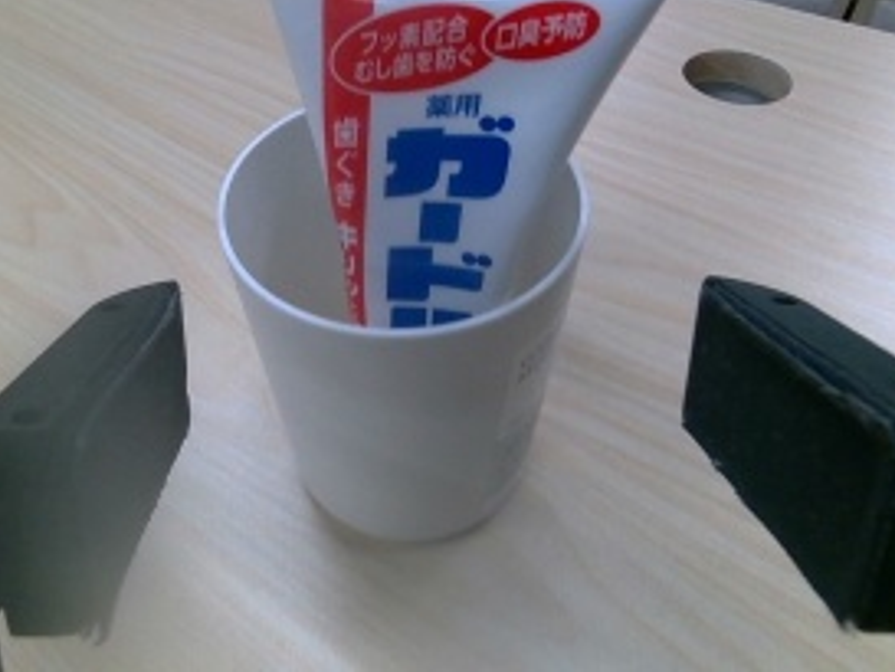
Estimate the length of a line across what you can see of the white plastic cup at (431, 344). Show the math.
Physical size ≈ 6.4 cm
Edge pixels: (242, 307), (548, 367)
Apparent size = √((548 − 242)² + (367 − 307)²) = 312 px
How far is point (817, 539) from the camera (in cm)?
7.5
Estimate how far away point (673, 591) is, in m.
0.183
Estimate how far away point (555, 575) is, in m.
0.188
